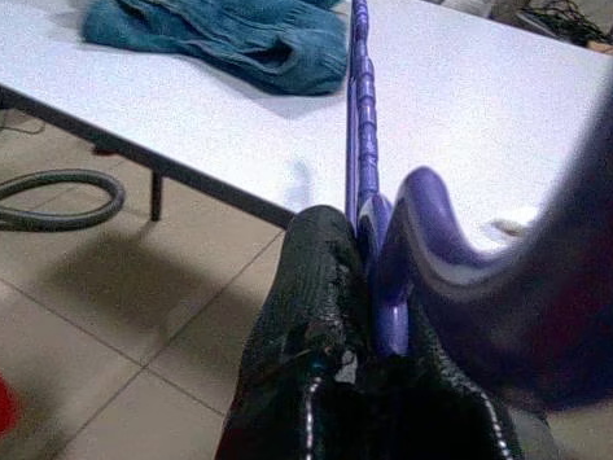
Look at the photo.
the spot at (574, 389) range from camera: 2.7 inches
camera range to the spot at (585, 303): 2.5 inches
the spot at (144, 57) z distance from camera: 17.2 inches
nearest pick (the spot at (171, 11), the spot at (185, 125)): the spot at (185, 125)
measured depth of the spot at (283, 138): 14.1 inches
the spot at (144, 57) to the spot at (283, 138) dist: 6.5 inches
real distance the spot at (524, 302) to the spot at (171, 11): 18.9 inches
